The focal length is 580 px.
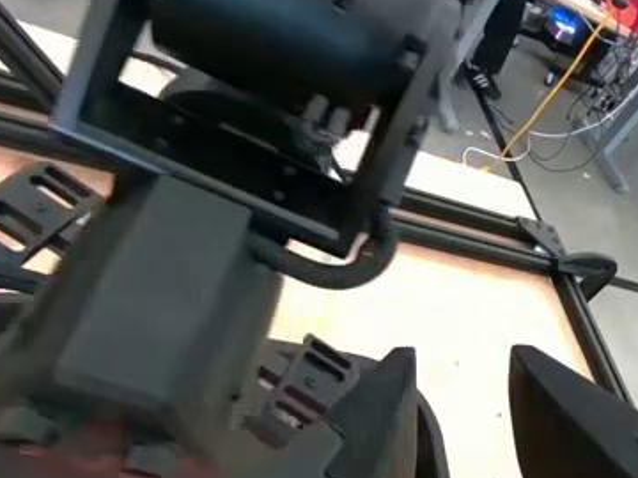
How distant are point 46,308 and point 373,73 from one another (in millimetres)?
83

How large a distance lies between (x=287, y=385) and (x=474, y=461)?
25.6 centimetres

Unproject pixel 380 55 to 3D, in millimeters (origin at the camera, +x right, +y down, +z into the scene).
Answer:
(14, -41, 130)

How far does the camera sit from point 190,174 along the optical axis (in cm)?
13.8

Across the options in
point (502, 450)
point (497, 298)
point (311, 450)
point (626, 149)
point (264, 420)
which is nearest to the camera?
point (311, 450)

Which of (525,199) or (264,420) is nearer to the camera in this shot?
(264,420)

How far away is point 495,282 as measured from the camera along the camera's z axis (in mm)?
607

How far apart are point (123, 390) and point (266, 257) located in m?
0.049

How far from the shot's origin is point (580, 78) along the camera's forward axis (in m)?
3.794

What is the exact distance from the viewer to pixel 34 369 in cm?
10.7

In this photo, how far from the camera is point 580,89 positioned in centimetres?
368.3

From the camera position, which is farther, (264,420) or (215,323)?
(264,420)

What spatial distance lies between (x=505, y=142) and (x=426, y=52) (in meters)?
2.825

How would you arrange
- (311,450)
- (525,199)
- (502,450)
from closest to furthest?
(311,450) → (502,450) → (525,199)

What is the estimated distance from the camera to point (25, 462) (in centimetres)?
12.8

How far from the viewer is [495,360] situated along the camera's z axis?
0.523 meters

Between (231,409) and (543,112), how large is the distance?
3.507 meters

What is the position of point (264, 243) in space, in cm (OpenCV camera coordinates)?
(-1.2, 0.1, 14.3)

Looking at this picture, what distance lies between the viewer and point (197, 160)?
14.0 cm

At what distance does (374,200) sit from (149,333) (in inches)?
2.41

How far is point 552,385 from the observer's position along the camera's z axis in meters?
0.080

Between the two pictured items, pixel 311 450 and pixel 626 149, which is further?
pixel 626 149

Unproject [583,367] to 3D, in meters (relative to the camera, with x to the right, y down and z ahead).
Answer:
(0.276, 0.134, 0.559)
